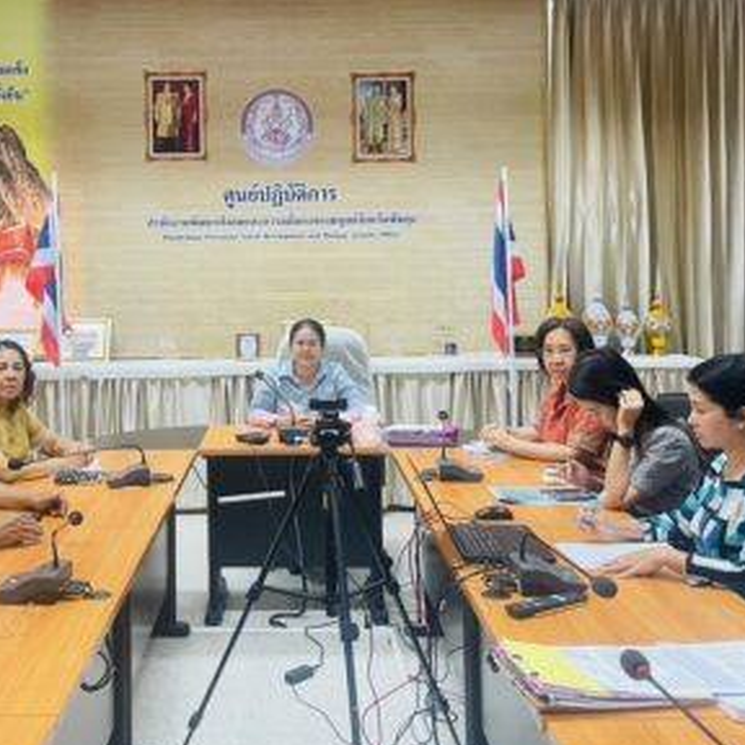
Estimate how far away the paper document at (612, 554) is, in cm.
226.2
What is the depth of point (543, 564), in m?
1.973
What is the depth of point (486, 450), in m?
3.583
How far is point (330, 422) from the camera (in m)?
2.457
